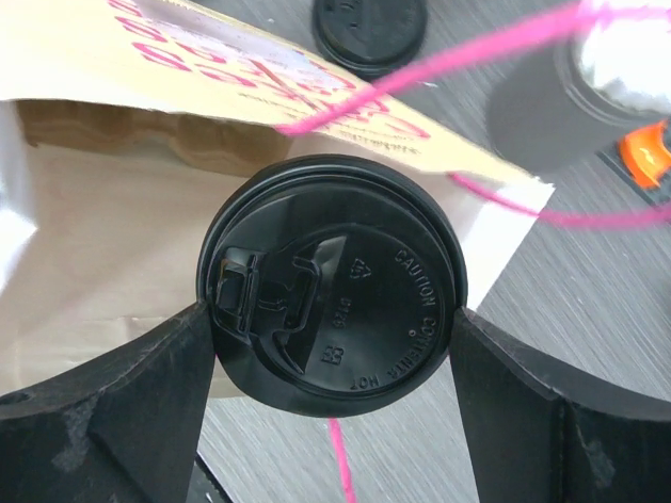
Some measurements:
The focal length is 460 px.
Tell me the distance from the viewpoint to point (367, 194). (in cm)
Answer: 13.3 cm
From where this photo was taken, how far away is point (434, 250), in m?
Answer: 0.137 m
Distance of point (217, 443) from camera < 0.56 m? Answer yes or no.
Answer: yes
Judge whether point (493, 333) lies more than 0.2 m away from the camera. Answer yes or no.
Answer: no
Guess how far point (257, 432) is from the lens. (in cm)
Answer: 41.8 cm
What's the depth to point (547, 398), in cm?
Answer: 7.7 cm
